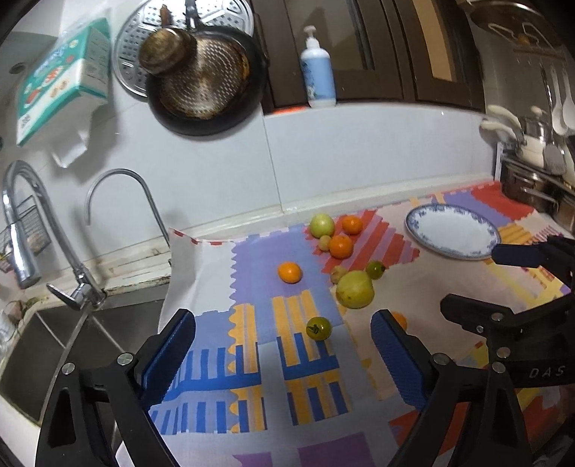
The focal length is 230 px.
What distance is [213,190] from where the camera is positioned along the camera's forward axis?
1.459 feet

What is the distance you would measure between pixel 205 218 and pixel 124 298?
0.265 meters

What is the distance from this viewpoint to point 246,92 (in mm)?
336

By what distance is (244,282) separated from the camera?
372mm

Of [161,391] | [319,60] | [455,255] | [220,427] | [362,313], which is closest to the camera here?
[161,391]

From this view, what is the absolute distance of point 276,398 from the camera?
0.627 feet

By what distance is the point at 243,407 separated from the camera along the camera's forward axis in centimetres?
18.5

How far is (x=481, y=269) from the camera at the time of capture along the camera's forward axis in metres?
0.281

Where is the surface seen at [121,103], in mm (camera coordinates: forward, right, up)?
(318, -326, 266)

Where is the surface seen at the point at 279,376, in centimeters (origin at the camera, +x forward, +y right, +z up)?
(21.5, -0.8, -15.4)

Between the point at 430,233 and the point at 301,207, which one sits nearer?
the point at 430,233

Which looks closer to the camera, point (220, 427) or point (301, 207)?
point (220, 427)

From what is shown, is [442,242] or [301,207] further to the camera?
[301,207]

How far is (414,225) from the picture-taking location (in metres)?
0.411

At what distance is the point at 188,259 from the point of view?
0.404 metres

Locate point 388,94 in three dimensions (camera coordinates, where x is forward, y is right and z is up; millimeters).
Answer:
(460, 250, 348)

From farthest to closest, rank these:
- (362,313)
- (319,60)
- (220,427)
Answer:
1. (319,60)
2. (362,313)
3. (220,427)

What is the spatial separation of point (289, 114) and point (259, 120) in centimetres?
5.7

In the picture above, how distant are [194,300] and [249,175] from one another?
0.257 metres

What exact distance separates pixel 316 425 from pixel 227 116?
1.480 ft

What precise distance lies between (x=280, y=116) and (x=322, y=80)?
0.380 feet

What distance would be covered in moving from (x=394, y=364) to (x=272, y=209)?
0.428m

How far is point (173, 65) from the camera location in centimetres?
26.3
